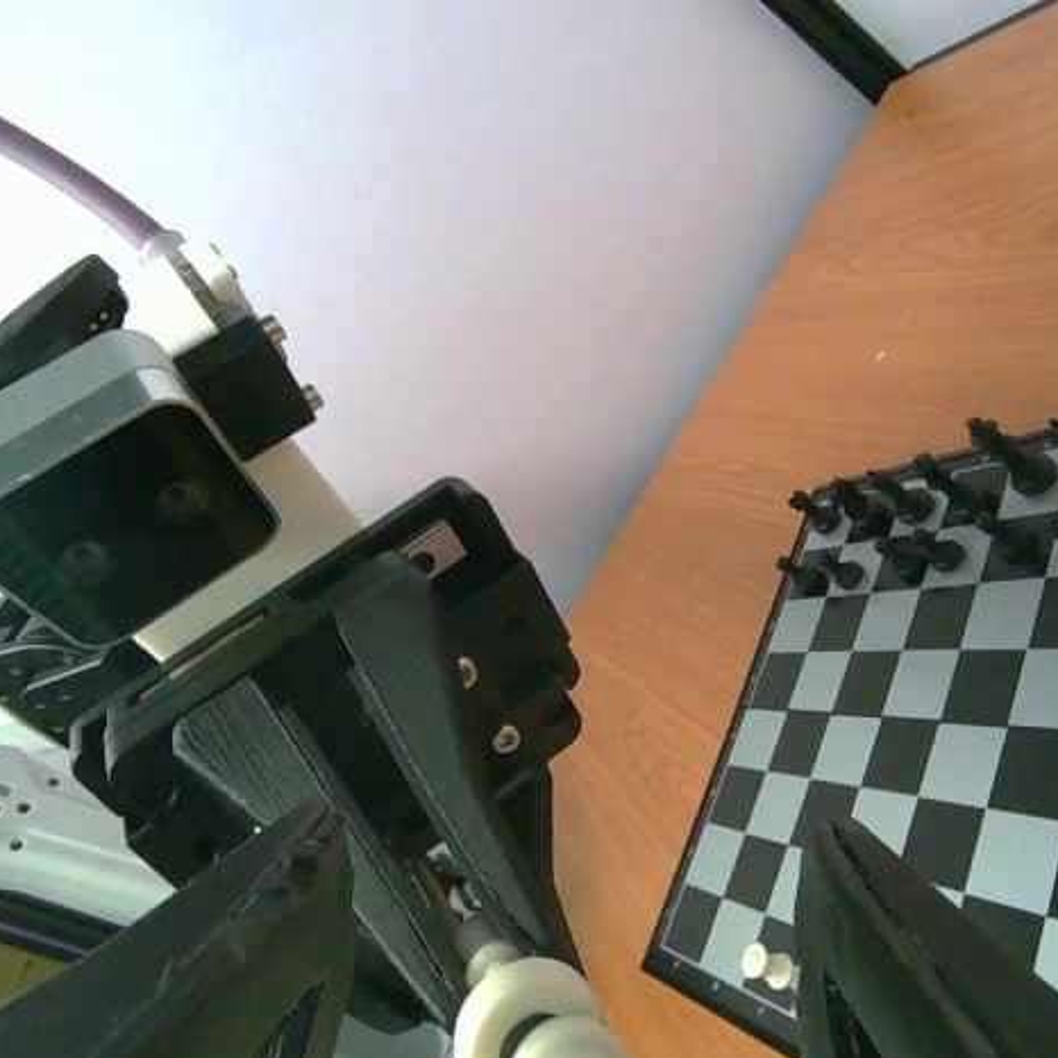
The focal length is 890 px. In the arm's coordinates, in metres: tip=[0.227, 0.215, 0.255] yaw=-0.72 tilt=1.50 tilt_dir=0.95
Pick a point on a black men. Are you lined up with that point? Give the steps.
Black men: at (1027, 486)
Going straight down, the gripper lands: right of the image
Offset right in the image ≈ 0.023 m, after correcting for the viewing angle (in raw pixels, the point is left of the landing spot)
Offset up in the image ≈ 0.265 m
Image right, in the arm's axes = (cos(yaw), sin(yaw)) = (cos(-0.72), sin(-0.72)) = (0.752, -0.659)
Image up, in the arm's axes = (-sin(yaw), cos(yaw)) = (0.659, 0.752)
Move = offset right * image right + offset up * image up = 0.023 * (0.752, -0.659) + 0.265 * (0.659, 0.752) = (0.192, 0.184) m
New position = tip + move = (0.227, 0.215) + (0.192, 0.184) = (0.419, 0.399) m
Distance to move = sqrt(0.192^2 + 0.184^2) = 0.266 m
Lined up (within 0.02 m)? 0.266 >= 0.02, so no
